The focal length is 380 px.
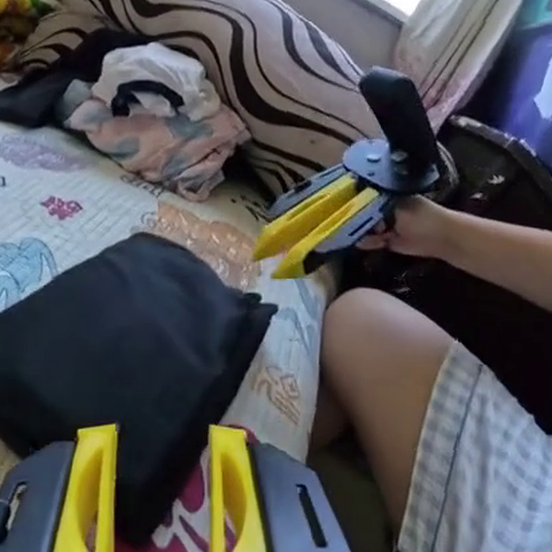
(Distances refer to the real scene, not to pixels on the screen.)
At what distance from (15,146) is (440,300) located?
903 mm

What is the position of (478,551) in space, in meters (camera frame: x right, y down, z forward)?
(0.239, 0.252, 0.306)

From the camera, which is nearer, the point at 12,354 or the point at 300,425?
the point at 12,354

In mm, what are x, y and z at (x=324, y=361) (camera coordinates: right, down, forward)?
(83, 135, 625)

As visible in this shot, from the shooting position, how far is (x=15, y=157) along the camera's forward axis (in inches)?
22.76

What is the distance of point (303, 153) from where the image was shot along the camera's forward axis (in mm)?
772

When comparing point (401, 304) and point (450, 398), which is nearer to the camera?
point (450, 398)

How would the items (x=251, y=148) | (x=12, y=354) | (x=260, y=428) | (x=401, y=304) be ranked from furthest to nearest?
(x=251, y=148) > (x=401, y=304) > (x=260, y=428) > (x=12, y=354)

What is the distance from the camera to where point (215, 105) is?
2.530 feet

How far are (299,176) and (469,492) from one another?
0.625 metres

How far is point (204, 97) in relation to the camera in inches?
29.62

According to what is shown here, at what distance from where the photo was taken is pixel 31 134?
676 millimetres

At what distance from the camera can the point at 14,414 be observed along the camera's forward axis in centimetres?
21.8

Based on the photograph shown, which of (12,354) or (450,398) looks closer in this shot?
(12,354)

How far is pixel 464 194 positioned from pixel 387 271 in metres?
0.256

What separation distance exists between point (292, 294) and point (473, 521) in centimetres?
41.8

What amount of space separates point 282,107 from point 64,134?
44.5 centimetres

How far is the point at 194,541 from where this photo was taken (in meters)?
0.254

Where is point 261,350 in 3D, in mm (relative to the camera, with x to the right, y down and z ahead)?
(-17, 94, 483)

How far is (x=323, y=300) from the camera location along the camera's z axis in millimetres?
695

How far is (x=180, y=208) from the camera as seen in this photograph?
0.676 metres

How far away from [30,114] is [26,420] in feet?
2.417

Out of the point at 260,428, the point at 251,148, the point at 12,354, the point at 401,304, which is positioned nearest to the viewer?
the point at 12,354
